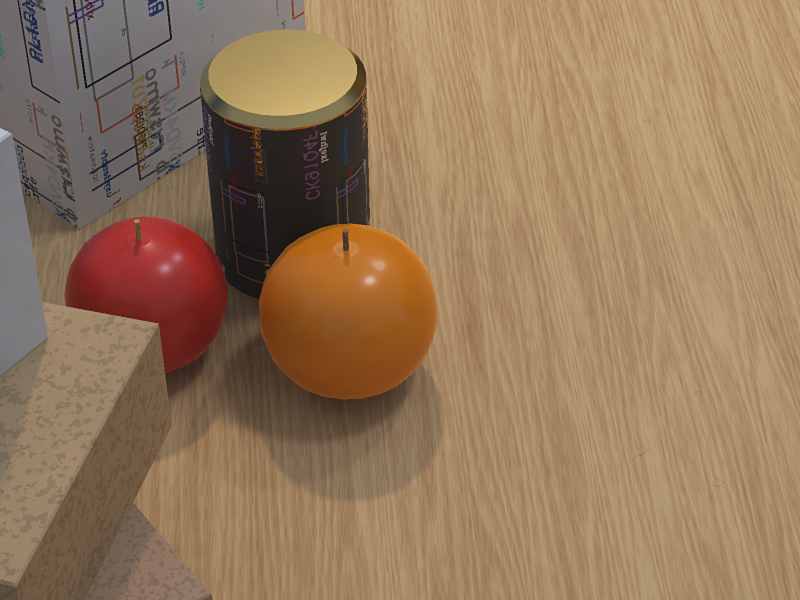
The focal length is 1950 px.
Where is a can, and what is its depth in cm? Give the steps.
Position in the image: (282, 146)
Edges: (208, 170), (367, 155)
Size in the image = √((367 - 208)² + (170 - 155)²) = 160 px
True size ≈ 7.2 cm
Depth = focal length × true size / size in the image = 1950 × 7.2 / 160 = 87.8 cm
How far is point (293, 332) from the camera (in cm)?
82.5
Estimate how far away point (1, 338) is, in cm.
70.4
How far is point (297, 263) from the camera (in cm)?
83.3
